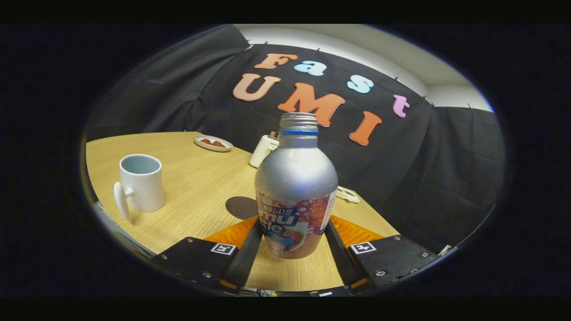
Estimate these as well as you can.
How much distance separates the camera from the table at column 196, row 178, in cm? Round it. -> 33 cm.
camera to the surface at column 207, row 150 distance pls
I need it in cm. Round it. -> 61 cm.
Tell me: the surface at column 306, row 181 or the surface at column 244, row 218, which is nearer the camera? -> The surface at column 306, row 181.
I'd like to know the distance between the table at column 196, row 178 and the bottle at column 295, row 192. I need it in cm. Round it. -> 36 cm.
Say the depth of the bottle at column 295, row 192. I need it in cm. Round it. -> 9 cm.
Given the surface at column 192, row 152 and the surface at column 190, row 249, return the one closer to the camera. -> The surface at column 190, row 249.
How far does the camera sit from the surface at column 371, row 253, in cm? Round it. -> 6 cm.
